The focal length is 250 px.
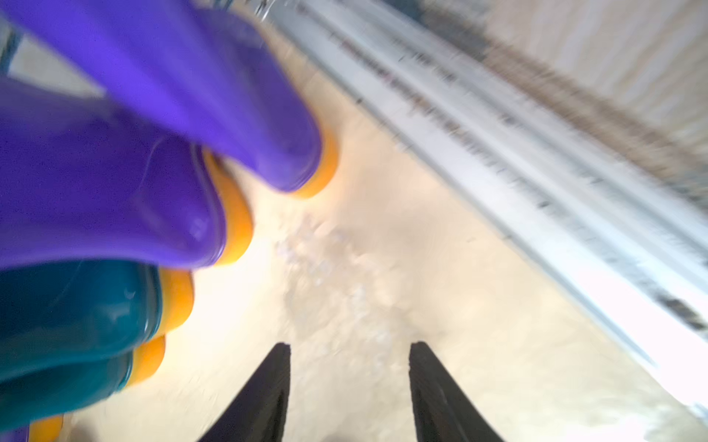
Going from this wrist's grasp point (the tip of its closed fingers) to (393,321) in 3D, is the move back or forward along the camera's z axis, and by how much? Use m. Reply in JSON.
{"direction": "forward", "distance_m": 0.070}

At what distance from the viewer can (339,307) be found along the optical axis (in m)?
0.182

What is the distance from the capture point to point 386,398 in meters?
0.161

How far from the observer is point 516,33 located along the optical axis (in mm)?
157

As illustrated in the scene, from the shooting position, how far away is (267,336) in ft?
0.668

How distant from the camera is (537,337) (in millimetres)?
137

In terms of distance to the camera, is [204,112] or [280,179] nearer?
[204,112]

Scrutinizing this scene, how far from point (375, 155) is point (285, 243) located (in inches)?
3.91

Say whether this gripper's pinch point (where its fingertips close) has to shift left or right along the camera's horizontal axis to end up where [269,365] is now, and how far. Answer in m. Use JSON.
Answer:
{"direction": "left", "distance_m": 0.027}

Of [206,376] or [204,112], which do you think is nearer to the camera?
[204,112]

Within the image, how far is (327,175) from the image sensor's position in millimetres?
187

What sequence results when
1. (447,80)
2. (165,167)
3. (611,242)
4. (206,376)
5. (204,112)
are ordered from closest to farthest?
(204,112)
(611,242)
(165,167)
(447,80)
(206,376)

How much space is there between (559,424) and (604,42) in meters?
0.182

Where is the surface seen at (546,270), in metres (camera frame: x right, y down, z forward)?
(0.118, 0.029, 0.150)

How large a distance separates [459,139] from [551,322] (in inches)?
4.78

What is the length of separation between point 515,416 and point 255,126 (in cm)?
20.3

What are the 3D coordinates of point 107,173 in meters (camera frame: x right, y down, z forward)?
(-0.138, -0.024, 0.142)

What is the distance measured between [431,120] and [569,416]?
0.185m

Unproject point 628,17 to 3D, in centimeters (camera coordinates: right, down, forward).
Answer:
(12.0, -8.0, 10.6)

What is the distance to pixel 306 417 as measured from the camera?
0.181 m

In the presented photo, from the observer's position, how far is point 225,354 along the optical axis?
219 millimetres

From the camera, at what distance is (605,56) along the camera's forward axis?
126mm

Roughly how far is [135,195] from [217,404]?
0.581ft

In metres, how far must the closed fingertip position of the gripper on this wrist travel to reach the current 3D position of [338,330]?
0.088

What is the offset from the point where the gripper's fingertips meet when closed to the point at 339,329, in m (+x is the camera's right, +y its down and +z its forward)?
(-0.008, 0.024, 0.084)

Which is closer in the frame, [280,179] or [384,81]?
[280,179]

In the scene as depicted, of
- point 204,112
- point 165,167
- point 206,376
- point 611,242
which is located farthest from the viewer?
point 206,376
